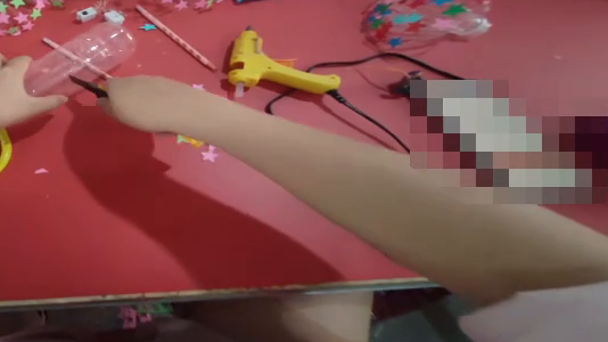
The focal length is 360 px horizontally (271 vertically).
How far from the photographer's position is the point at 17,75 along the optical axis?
25.2cm

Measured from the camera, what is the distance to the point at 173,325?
48.5 centimetres

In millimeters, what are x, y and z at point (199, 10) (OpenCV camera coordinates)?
(-104, -280, 476)

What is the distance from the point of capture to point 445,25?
0.505m

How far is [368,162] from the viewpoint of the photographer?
0.845 feet

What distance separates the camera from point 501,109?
1.694ft

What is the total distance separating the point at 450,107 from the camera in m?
0.524

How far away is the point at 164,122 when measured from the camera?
27.2 cm

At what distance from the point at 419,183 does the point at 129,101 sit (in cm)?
18.7

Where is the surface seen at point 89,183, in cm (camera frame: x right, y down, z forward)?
(-17.3, 2.9, 31.4)

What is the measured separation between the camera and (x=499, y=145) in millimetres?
526

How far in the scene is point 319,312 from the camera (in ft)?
1.446

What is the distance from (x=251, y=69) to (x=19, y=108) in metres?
0.265

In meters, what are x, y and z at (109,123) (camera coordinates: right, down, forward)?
(-0.173, -0.054, 0.348)

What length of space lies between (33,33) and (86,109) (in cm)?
18.8
